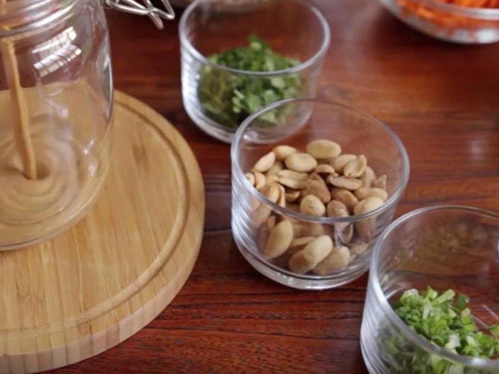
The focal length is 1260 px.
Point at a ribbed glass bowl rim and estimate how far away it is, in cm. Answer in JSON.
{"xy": [306, 216], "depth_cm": 51.6}
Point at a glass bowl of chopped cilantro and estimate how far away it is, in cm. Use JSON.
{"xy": [247, 58], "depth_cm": 62.0}
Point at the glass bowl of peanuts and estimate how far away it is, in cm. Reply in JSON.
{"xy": [313, 190], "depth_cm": 54.5}
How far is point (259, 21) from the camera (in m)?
0.675
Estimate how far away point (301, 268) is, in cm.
53.0
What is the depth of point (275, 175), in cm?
55.5
